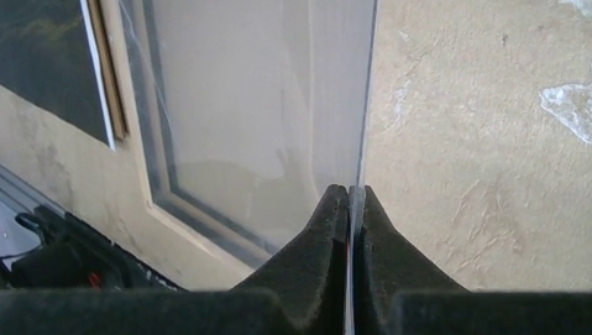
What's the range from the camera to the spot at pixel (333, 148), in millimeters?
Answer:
289 millimeters
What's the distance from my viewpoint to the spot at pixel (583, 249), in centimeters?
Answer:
20.6 centimeters
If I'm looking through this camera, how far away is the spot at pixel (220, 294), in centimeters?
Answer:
3.6 centimeters
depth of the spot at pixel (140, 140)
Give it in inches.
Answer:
17.3 inches
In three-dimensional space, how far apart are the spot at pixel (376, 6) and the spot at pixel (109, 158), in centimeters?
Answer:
34.2 centimeters
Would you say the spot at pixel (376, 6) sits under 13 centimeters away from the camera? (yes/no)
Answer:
no
